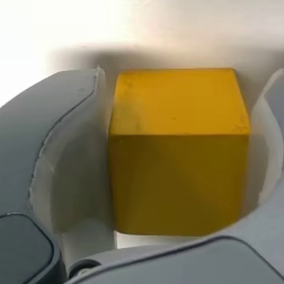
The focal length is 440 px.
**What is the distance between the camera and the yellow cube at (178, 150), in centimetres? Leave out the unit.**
11.9

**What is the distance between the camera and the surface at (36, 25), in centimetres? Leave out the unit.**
14.5

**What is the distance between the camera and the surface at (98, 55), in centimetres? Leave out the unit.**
15.1

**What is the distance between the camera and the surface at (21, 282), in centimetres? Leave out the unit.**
6.6

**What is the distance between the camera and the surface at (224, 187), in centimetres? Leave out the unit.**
12.4

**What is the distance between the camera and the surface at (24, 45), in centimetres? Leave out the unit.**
15.0

